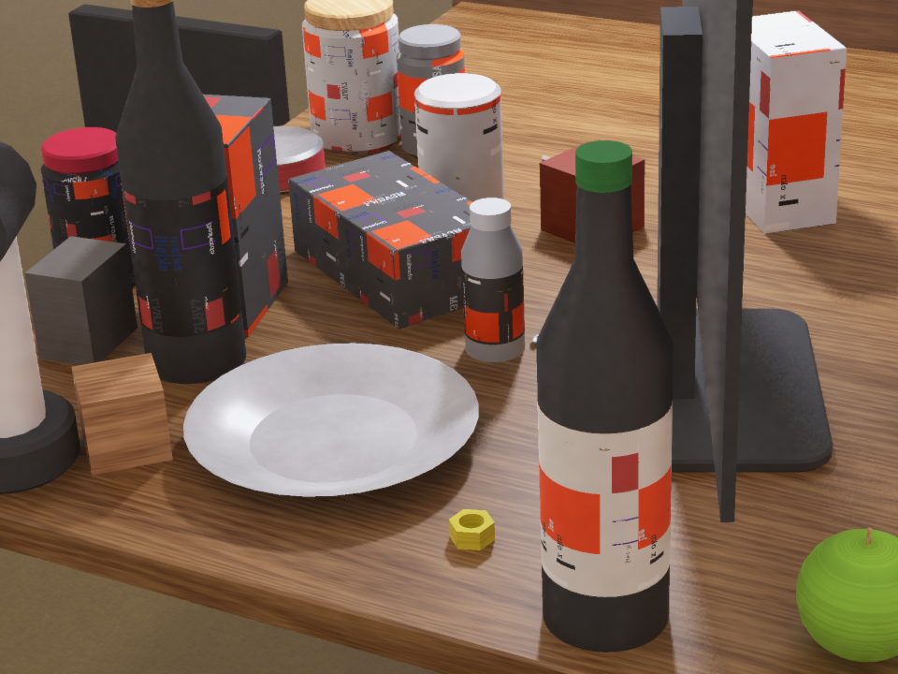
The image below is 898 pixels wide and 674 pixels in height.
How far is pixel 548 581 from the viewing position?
1.104 meters

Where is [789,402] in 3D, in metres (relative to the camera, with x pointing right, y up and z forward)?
(0.240, -0.046, 1.322)

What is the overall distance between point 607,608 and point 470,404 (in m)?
0.266

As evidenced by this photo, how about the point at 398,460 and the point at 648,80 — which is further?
the point at 648,80

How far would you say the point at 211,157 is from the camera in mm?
1333

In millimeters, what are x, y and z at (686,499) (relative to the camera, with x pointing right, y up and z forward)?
(156, -107, 1238)

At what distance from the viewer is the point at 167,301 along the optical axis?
53.92 inches

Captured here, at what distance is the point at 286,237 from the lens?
161.8 centimetres

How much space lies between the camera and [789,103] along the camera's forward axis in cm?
153.0

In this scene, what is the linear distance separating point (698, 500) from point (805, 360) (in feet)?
0.619

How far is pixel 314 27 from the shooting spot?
5.657 feet

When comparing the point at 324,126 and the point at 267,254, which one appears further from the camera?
the point at 324,126

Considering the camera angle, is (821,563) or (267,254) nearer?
(821,563)

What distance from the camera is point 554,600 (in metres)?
1.104

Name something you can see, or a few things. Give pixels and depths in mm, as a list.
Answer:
- nut (471, 529): 1195 mm
- plate (330, 419): 1339 mm

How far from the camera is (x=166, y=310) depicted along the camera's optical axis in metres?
1.374

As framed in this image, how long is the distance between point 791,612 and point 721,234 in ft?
0.789

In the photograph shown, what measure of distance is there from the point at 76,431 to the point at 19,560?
146.9 cm
